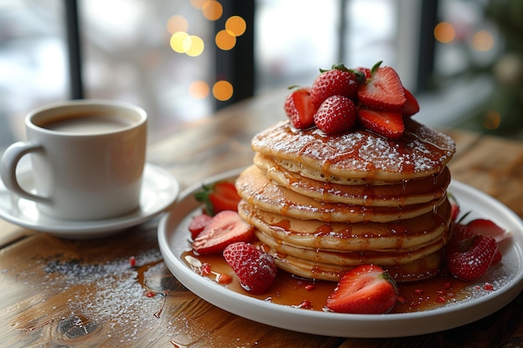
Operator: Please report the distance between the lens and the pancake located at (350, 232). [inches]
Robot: Approximately 21.9 in
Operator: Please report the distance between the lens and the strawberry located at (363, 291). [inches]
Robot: Approximately 20.6 in
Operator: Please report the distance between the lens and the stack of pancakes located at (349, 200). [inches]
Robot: Approximately 21.7 in
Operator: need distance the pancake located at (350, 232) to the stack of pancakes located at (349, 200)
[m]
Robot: Approximately 0.019 m
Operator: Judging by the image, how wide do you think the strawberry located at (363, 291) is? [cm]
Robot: Approximately 2.6 cm
